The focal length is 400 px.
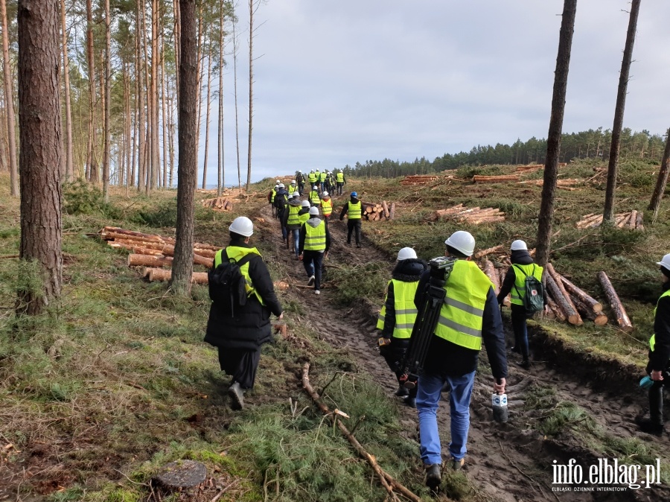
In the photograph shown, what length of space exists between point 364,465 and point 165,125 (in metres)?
37.1

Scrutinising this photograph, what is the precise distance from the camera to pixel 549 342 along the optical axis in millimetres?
7363

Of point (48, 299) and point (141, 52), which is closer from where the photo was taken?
point (48, 299)

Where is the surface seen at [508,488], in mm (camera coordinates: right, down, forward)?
(1746, 2381, 4055)

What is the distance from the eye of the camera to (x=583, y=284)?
9797 millimetres

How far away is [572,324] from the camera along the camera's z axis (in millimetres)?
8430

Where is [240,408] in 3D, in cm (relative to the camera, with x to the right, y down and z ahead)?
(-100, 165, 423)

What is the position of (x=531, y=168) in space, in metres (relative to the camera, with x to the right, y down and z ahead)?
(15.11, -6.33, 31.09)

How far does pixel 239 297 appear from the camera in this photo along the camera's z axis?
158 inches

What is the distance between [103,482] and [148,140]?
79.5ft

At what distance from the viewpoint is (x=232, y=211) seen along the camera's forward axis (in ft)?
69.4

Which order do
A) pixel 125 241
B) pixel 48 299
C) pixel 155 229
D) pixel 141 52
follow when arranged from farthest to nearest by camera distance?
pixel 141 52, pixel 155 229, pixel 125 241, pixel 48 299

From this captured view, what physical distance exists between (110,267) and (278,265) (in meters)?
4.68

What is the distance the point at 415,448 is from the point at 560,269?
826cm

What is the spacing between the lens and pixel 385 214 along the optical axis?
21.4 meters

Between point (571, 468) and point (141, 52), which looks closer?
point (571, 468)

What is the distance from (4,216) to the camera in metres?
11.2

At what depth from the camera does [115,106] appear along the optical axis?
102ft

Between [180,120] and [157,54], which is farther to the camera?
[157,54]

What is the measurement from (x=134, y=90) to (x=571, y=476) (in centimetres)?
3466

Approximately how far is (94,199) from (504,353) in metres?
13.5

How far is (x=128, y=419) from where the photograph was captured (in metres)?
3.52

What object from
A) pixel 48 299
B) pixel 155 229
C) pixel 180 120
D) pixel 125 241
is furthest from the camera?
pixel 155 229
